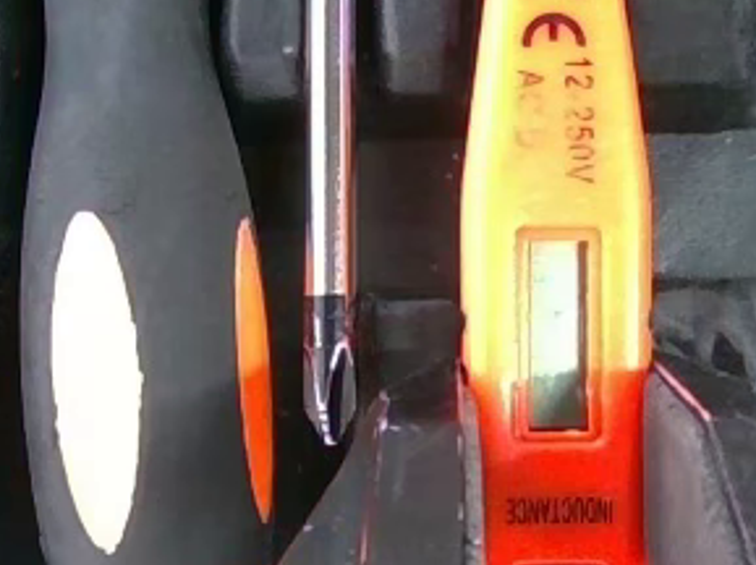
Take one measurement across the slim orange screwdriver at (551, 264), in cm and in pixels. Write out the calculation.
Physical span ≈ 1.7 cm
Endpoints: (464, 264), (650, 264)
Span in the image = 650 − 464 = 186 px
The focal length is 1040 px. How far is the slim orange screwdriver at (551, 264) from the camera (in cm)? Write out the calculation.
Distance from the camera = focal length × physical span / span in the image = 1040 × 1.7 / 186 = 9.5 cm
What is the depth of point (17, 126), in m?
0.10
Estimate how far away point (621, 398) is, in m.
0.09
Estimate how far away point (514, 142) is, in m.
0.09
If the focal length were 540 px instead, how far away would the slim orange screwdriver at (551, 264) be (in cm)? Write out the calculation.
Distance from the camera = focal length × physical span / span in the image = 540 × 1.7 / 186 = 4.9 cm
